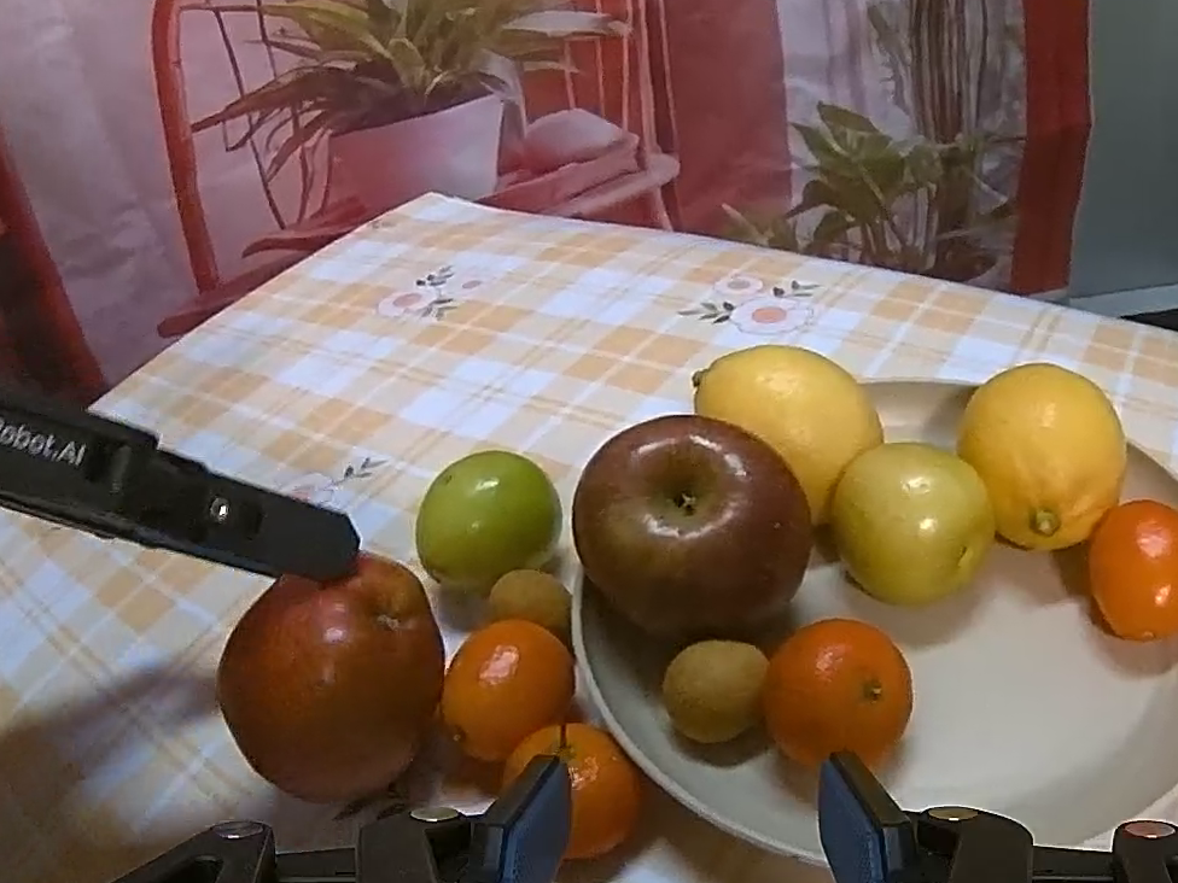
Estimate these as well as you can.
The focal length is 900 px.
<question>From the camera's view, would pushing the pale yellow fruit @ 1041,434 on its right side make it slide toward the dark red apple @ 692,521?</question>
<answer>Yes.</answer>
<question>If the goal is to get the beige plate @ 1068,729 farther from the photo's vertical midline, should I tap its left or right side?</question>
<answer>Left.</answer>
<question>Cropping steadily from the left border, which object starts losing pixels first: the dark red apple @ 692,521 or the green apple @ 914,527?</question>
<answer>The dark red apple.</answer>
